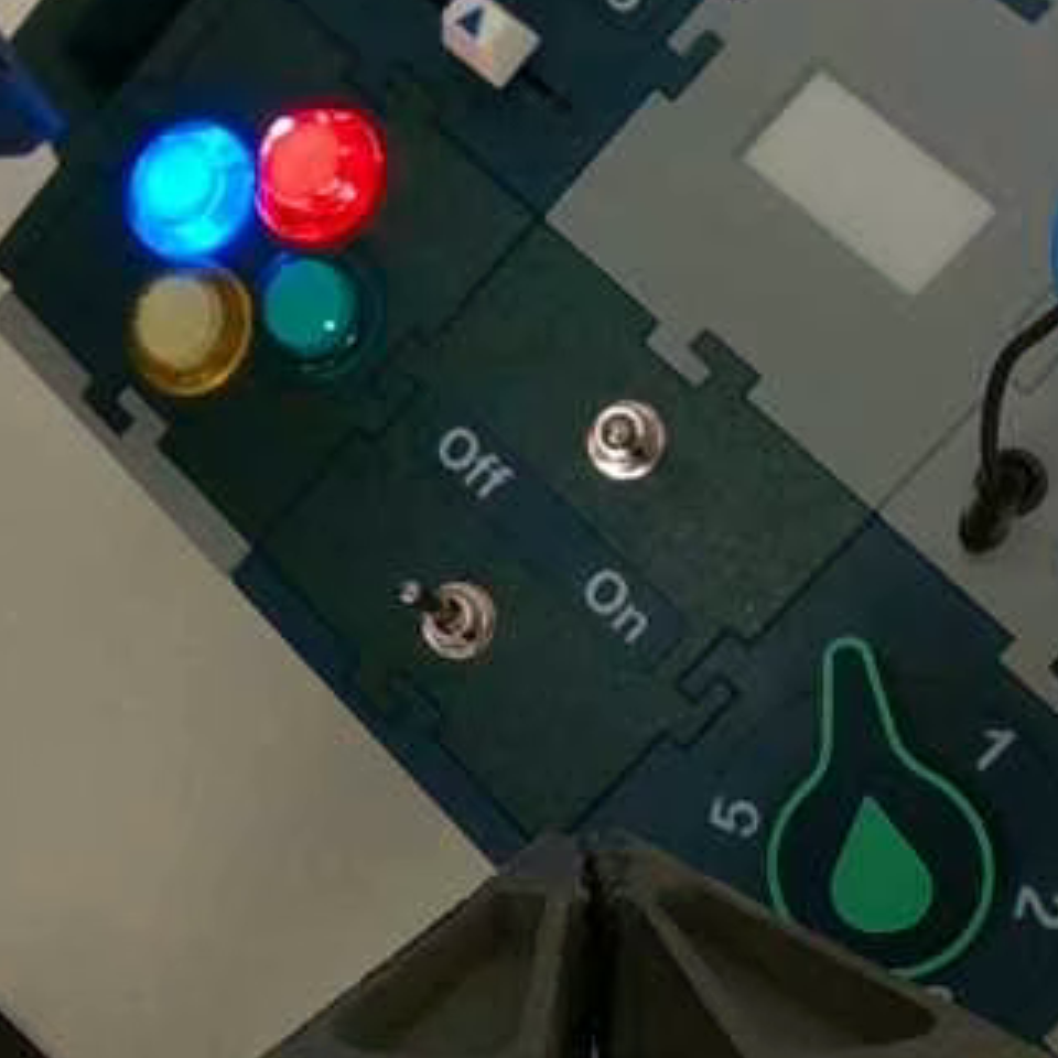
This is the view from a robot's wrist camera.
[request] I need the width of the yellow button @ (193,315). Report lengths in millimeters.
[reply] I'd put it at 28 mm.
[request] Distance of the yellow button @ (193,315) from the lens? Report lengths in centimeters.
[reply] About 32.7 cm.
